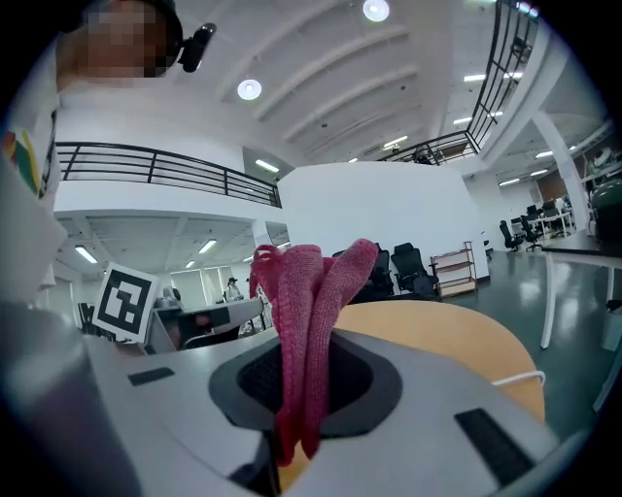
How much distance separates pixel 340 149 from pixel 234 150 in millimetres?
5161

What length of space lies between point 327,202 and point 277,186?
5.798ft

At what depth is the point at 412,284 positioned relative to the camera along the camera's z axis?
1774 millimetres

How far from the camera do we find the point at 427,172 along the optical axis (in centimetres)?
213.6

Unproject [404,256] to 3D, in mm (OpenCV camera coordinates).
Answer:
(1704, 37, 2337)

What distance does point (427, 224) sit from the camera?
2.224 metres

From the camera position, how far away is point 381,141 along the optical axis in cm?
586.8

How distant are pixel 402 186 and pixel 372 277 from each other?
1834mm

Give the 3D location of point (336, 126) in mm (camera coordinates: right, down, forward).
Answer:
(1169, -5326, 4919)

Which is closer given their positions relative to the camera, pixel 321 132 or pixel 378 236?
pixel 378 236

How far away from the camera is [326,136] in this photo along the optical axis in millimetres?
5355

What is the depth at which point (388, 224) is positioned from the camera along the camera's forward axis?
8.448 ft

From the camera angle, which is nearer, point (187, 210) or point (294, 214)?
point (187, 210)

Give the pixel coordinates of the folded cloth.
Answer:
(305, 329)

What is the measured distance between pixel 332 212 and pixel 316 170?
117.3cm

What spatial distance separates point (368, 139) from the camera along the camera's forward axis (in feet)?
18.753

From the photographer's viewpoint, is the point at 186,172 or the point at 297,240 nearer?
the point at 186,172

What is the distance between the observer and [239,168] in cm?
326.9
